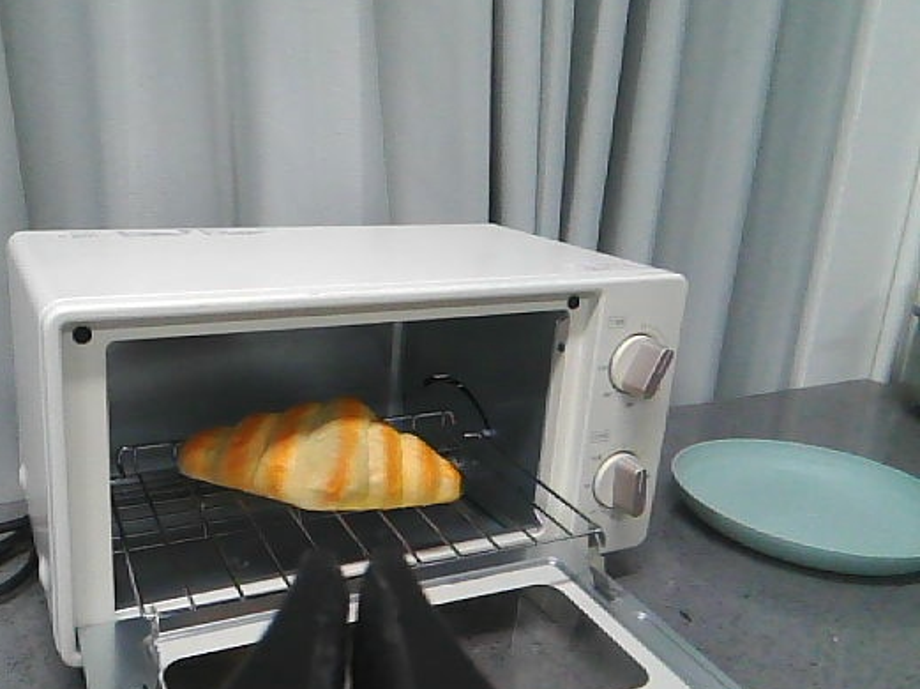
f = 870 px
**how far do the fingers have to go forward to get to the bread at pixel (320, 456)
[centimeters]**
30.7 centimeters from the fingertips.

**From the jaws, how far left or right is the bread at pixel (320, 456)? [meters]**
Roughly 0.014 meters left for the bread at pixel (320, 456).

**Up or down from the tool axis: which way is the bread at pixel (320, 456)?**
In the tool frame, the vertical direction toward the bread at pixel (320, 456) is down.

